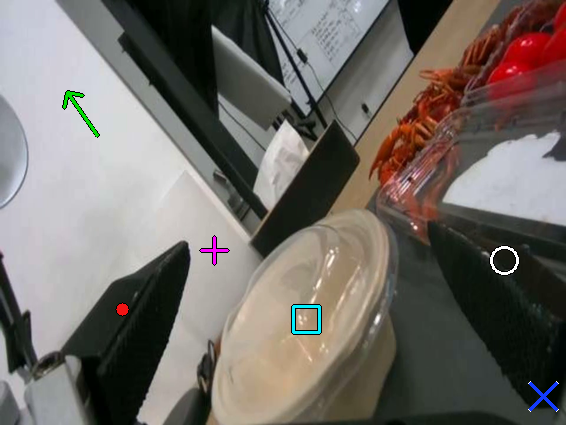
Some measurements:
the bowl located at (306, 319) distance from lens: 15 cm
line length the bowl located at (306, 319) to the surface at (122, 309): 9 cm
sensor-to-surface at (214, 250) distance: 54 cm
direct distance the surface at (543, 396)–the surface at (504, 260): 3 cm
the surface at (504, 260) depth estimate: 8 cm
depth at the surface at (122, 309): 8 cm
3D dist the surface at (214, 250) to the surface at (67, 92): 35 cm
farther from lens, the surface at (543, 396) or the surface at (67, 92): the surface at (67, 92)
